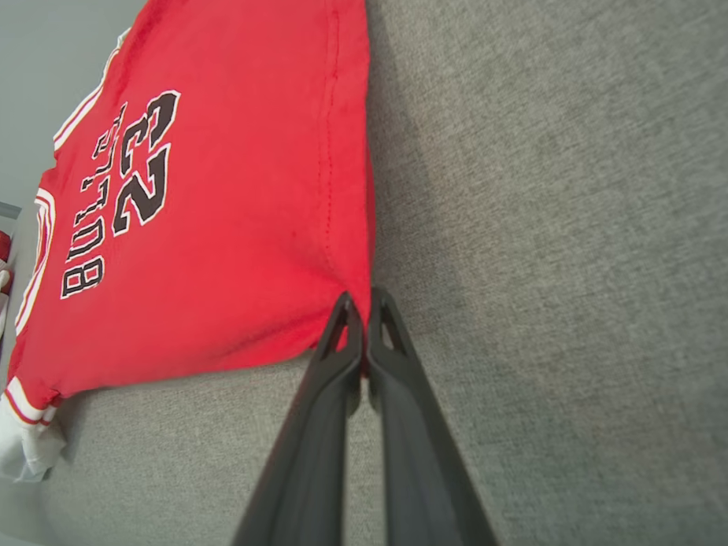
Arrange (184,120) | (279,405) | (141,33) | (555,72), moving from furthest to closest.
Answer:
1. (141,33)
2. (184,120)
3. (279,405)
4. (555,72)

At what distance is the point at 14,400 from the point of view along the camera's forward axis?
0.256 meters

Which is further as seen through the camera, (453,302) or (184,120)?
(184,120)

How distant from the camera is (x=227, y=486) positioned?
0.169 meters

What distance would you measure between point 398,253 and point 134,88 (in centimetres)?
27.4

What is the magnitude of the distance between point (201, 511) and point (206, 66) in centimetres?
23.2

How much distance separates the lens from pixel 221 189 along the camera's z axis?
179 millimetres

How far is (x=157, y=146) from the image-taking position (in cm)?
22.8

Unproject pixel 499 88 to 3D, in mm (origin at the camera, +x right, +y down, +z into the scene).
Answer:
(42, -58, 121)

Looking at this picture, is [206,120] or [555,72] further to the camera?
[206,120]

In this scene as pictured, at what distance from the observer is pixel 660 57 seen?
99 mm

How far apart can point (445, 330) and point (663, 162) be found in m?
0.071

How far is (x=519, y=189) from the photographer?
0.115 meters

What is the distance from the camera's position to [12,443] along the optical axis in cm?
26.1

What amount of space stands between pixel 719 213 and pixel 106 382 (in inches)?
10.96

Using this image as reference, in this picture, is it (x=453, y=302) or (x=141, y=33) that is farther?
(x=141, y=33)

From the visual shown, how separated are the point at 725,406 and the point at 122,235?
0.916 feet

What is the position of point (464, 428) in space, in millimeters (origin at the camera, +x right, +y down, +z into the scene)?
(30, 46, 116)

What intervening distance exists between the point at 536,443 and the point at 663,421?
30 millimetres

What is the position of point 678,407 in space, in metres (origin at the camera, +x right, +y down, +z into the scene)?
(0.073, 0.031, 0.090)

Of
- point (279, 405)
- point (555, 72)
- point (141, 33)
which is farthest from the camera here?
point (141, 33)

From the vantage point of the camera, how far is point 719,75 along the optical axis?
9.2cm

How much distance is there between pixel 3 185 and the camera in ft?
2.754
